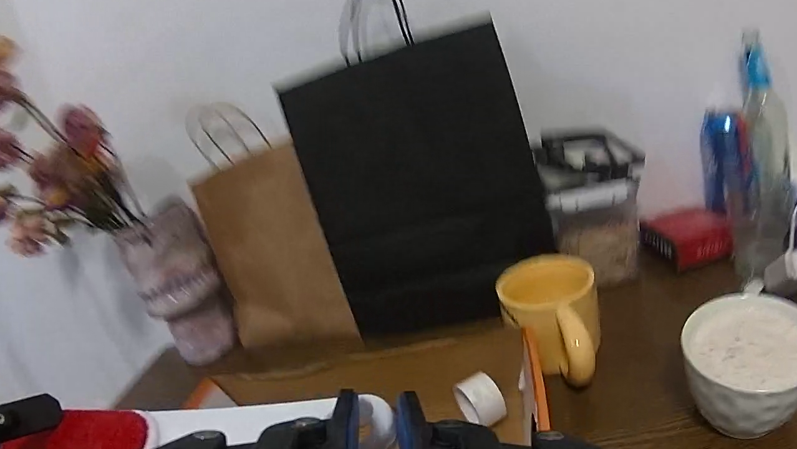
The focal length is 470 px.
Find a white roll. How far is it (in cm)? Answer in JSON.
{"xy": [480, 396], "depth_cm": 36.3}
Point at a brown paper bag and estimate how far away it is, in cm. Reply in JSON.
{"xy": [266, 242], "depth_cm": 61.6}
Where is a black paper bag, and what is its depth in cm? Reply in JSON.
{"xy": [418, 180], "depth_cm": 48.9}
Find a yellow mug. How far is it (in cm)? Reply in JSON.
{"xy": [552, 314], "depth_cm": 37.9}
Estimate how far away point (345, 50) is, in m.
0.53
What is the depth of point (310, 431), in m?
0.10
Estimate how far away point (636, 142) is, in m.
0.51
